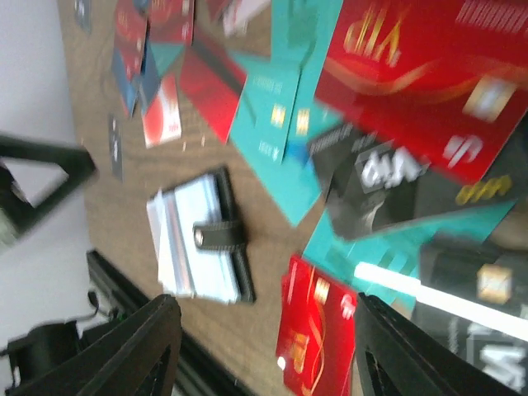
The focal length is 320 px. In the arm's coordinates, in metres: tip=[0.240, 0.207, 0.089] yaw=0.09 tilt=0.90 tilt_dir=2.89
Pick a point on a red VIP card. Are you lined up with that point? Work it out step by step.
Red VIP card: at (426, 77)
Where the gripper would land if lowered vertically: (398, 255)
Gap right in the picture ≈ 0.010 m
Gap up in the picture ≈ 0.073 m
Picture right, in the arm's axes = (cos(yaw), sin(yaw)) = (cos(0.09), sin(0.09)) = (0.996, 0.090)
Picture up, in the arm's axes = (-sin(yaw), cos(yaw)) = (-0.090, 0.996)
Move = gap right × picture right + gap up × picture up = 0.010 × (0.996, 0.090) + 0.073 × (-0.090, 0.996) = (0.003, 0.074) m
Goal = tip + move = (0.240, 0.207) + (0.003, 0.074) = (0.243, 0.281) m
Length of the move = √(0.003² + 0.074²) = 0.074 m
Lined up (within 0.02 m)? 0.074 ≥ 0.02, so no
